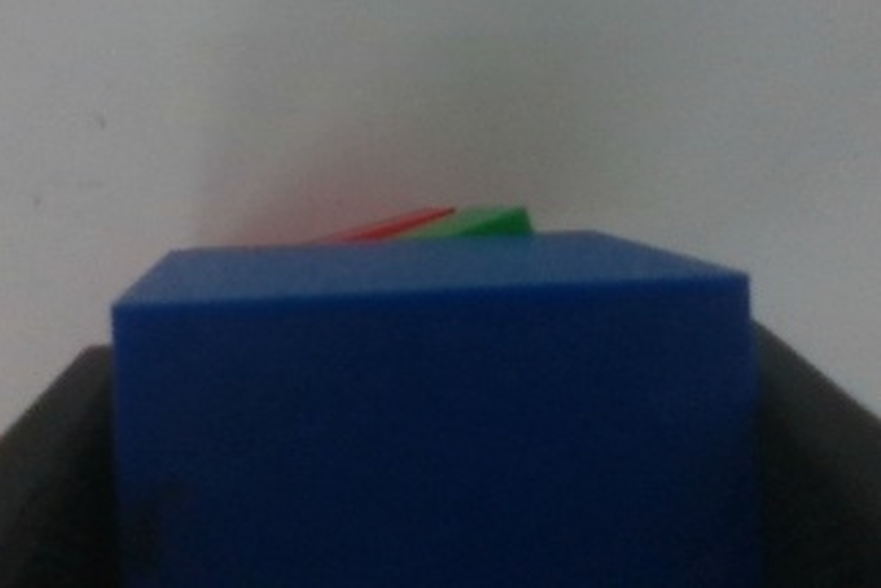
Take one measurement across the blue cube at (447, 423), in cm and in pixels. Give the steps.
Physical size ≈ 5.2 cm
Edge pixels: (117, 428), (752, 419)
Apparent size = √((752 - 117)² + (428 - 419)²) = 635 px
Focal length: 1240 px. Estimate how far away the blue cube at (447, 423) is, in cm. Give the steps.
Distance = focal length × physical size / apparent size = 1240 × 5.2 / 635 = 10.2 cm
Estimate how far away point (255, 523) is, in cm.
10.0
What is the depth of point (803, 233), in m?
0.250
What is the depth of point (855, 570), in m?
0.085
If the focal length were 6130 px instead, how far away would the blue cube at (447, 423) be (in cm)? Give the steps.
Distance = focal length × physical size / apparent size = 6130 × 5.2 / 635 = 50.2 cm
